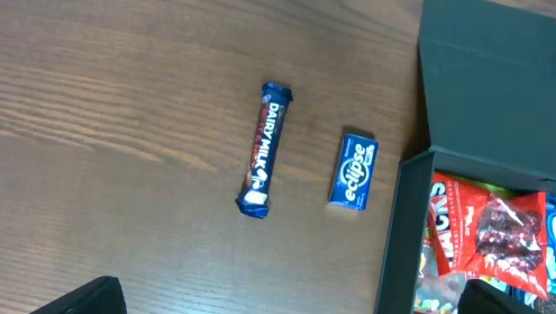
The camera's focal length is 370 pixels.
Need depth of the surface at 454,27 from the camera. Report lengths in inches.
The camera is 18.0 inches from the surface at 454,27.

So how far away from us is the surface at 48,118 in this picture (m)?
Roughly 0.405 meters from the viewpoint.

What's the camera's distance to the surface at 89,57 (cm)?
That's 42.2 centimeters.

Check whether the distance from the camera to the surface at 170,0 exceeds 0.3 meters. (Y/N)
Y.

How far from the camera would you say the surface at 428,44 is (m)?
The depth is 0.449 meters.

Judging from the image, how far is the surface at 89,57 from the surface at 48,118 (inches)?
Best guess: 3.2 inches.

